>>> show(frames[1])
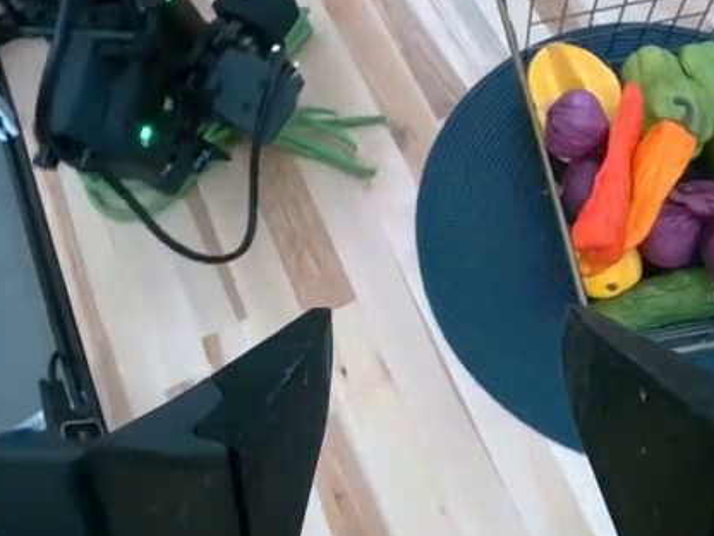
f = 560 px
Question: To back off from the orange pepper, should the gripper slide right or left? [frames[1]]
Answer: left

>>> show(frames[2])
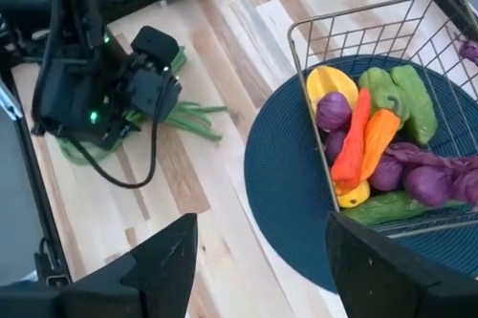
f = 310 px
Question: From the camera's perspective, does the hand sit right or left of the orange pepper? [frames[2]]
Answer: left

